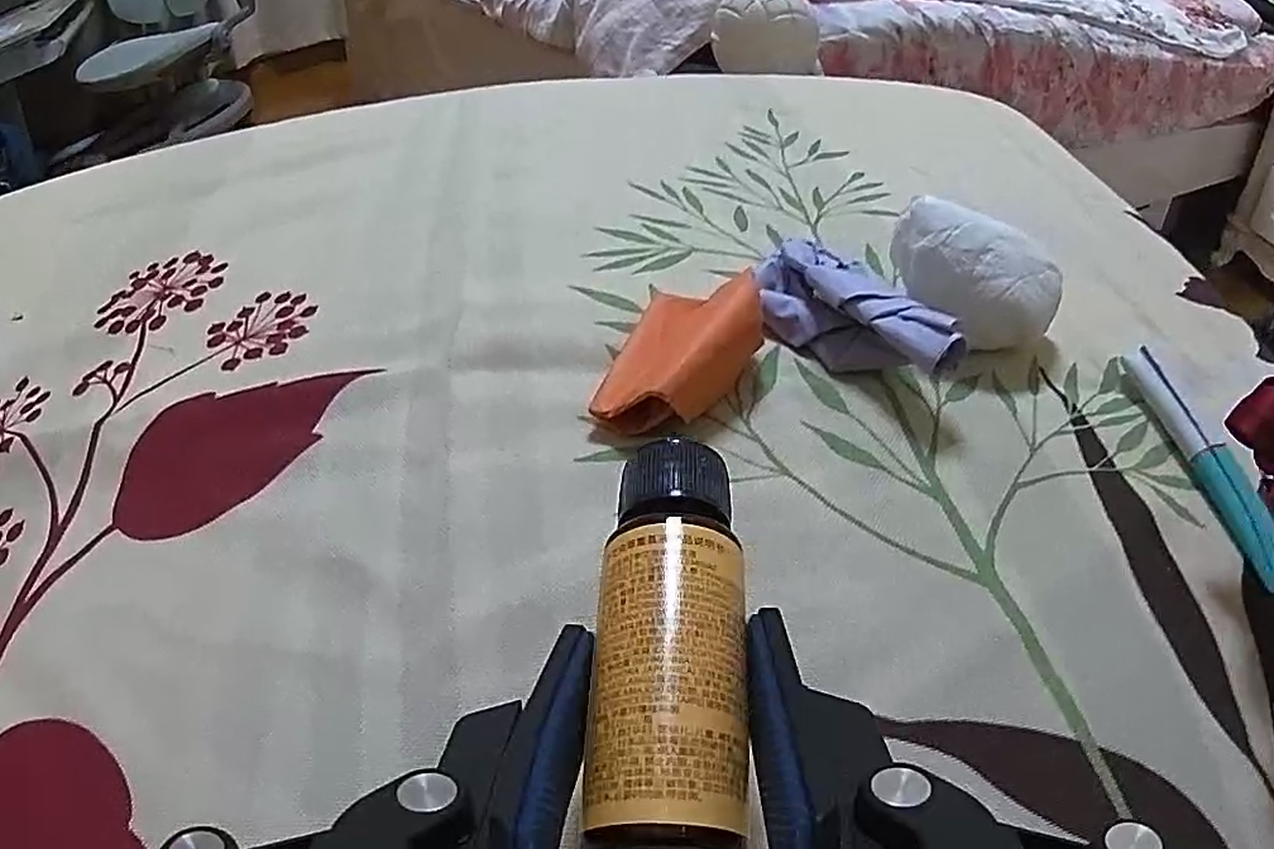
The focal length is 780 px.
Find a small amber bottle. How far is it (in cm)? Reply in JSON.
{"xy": [667, 706], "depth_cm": 9.8}
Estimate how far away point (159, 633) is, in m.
0.149
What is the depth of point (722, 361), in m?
0.197
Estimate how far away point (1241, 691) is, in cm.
14.6
